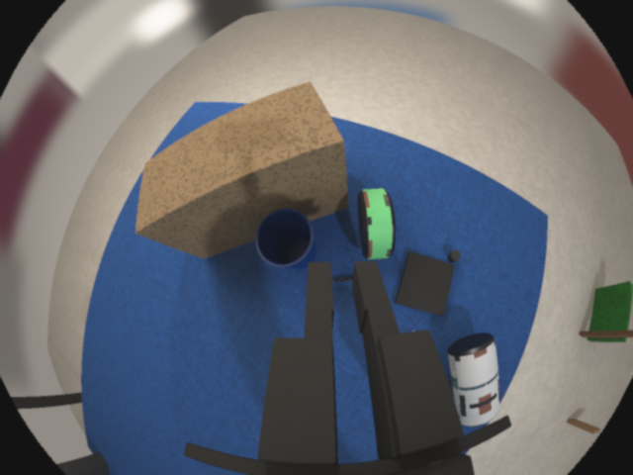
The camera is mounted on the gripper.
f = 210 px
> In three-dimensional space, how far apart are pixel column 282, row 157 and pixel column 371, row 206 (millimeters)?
103
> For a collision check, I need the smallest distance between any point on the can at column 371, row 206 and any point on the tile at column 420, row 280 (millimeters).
31
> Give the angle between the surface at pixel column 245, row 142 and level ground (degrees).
0
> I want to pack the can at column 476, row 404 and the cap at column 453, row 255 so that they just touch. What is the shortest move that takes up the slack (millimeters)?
108
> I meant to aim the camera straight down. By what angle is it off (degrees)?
19
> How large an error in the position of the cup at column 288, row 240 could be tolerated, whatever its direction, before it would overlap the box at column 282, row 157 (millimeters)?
8
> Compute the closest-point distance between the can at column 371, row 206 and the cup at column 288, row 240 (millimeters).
53
